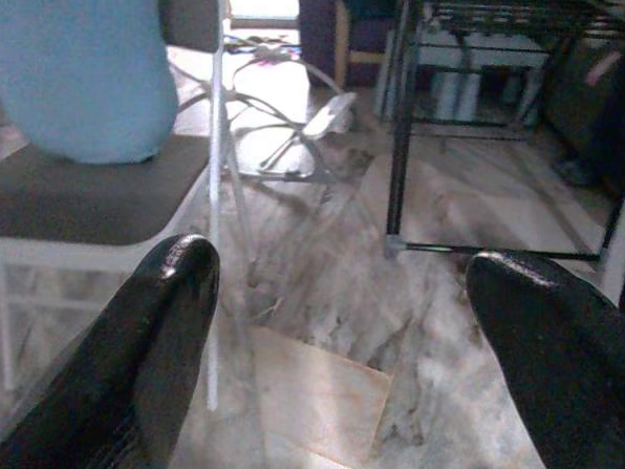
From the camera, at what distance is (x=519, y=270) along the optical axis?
0.08 m

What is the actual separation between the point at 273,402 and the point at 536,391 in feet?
2.60

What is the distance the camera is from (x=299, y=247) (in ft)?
3.69

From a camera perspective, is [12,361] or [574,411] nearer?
[574,411]

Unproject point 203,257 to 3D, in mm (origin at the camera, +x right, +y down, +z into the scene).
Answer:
(-23, 5, 91)

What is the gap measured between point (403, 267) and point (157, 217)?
66.1 centimetres

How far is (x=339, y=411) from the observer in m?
0.79

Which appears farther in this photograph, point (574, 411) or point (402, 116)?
point (402, 116)

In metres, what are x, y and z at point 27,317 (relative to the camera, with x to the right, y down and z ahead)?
(-0.626, 0.182, 0.942)

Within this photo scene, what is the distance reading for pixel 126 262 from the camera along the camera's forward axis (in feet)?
1.83

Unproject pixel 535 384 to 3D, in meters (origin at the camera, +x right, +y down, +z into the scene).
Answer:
(0.041, 0.028, 0.077)

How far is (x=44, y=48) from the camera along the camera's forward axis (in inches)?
25.04

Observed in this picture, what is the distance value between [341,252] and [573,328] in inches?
41.28

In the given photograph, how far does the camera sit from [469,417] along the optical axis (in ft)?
2.57

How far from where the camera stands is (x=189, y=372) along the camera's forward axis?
0.09m

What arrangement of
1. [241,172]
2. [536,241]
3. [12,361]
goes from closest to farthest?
[12,361]
[536,241]
[241,172]

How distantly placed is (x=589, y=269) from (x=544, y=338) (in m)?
1.21

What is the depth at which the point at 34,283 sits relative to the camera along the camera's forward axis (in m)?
1.01

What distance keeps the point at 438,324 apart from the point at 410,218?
0.37m

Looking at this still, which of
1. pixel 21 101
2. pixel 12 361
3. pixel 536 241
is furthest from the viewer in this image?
pixel 536 241

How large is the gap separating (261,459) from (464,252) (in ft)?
2.23

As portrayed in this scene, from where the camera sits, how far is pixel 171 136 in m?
0.80
